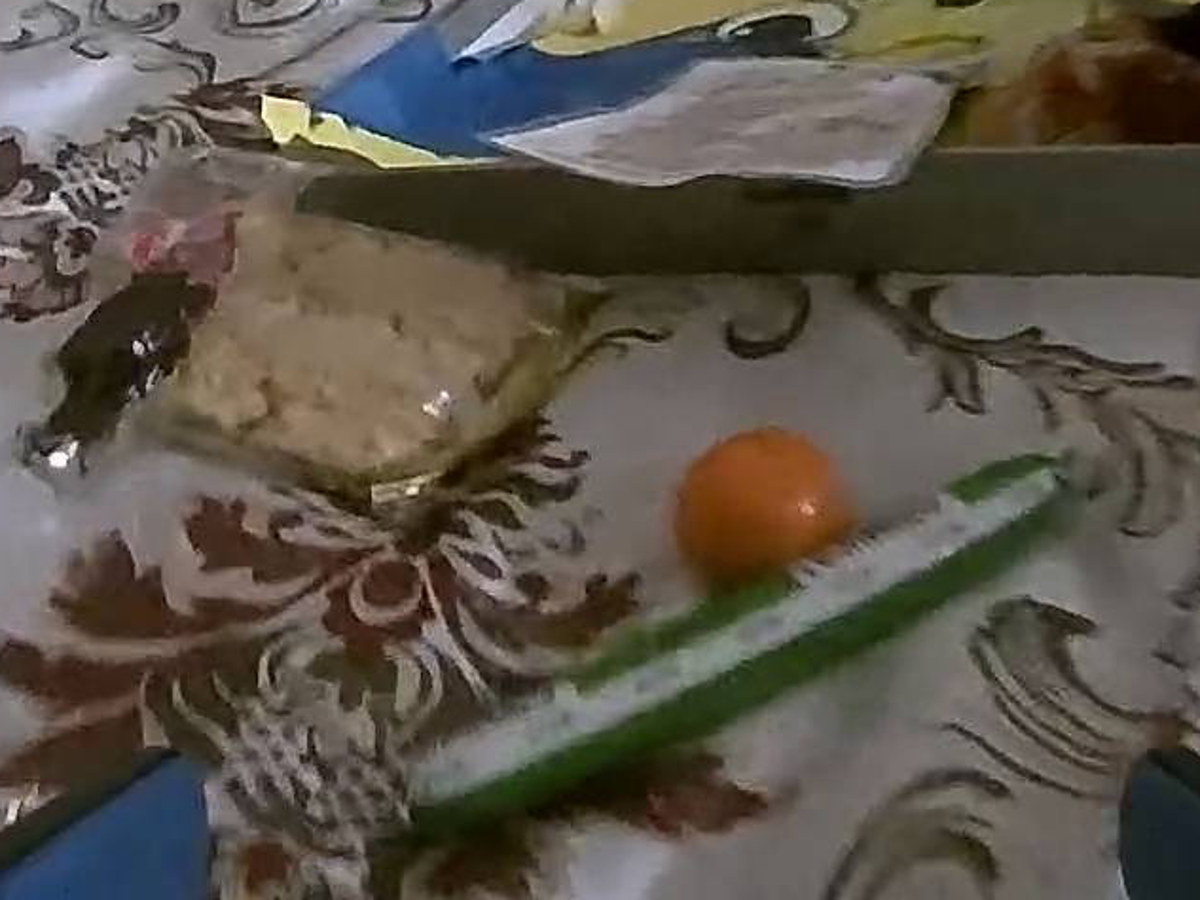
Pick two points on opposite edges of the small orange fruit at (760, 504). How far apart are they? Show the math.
Actual span ~ 3.5 cm
Endpoints: (675, 547), (836, 467)
Apparent span = sqrt((836 - 675)**2 + (547 - 467)**2) = 180 px
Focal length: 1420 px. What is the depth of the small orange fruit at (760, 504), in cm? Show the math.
Distance from the camera = focal length * actual span / apparent span = 1420 * 3.5 / 180 = 27.6 cm
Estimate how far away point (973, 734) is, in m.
0.232
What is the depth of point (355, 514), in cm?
30.6
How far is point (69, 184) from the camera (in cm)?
42.9
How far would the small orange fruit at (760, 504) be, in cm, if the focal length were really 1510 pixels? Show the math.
Distance from the camera = focal length * actual span / apparent span = 1510 * 3.5 / 180 = 29.4 cm
